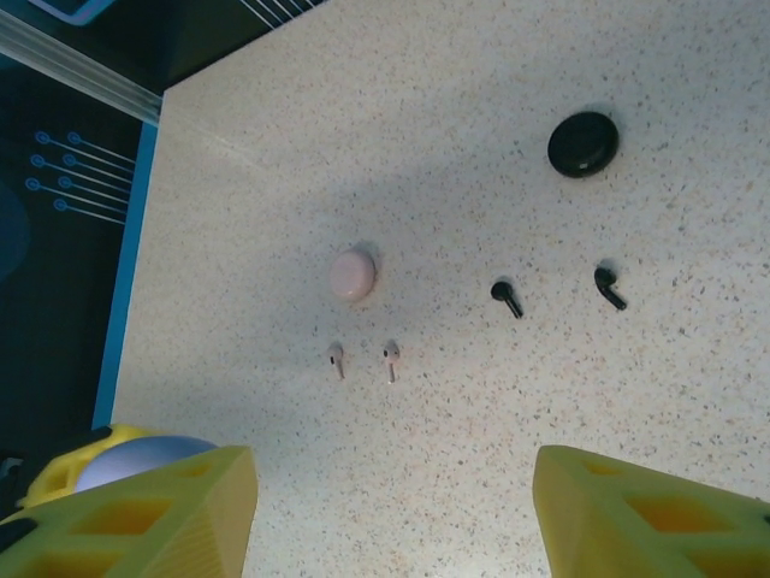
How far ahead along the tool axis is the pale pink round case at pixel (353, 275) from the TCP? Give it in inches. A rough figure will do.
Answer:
The pale pink round case at pixel (353, 275): 13 in.
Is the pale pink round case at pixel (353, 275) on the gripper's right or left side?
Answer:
Left, I think.
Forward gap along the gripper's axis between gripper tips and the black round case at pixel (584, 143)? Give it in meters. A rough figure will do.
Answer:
Still 0.28 m.
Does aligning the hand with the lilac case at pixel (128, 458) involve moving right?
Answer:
Nope.
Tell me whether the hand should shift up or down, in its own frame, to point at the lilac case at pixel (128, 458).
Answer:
In gripper coordinates, pointing straight at the lilac case at pixel (128, 458) requires the gripper to move down.
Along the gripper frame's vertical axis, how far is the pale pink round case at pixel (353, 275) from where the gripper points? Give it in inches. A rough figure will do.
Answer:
In gripper coordinates, the vertical correction needed to align with the pale pink round case at pixel (353, 275) is 4 in down.
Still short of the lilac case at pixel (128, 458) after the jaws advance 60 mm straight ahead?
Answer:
Nope.
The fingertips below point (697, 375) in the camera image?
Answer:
Yep.
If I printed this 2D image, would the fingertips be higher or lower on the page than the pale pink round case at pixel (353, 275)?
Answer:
The fingertips are lower in the 2D image.
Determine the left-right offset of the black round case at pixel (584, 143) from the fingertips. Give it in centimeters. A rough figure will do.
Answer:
It comes to 14 cm right.
